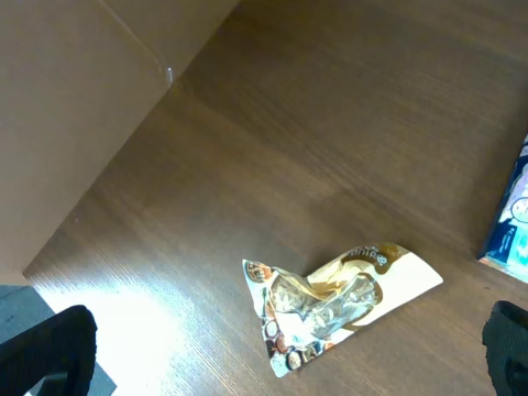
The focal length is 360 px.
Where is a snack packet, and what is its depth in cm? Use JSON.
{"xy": [314, 308], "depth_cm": 39.2}
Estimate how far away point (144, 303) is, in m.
0.491
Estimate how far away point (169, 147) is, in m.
0.557
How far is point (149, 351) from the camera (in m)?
0.469
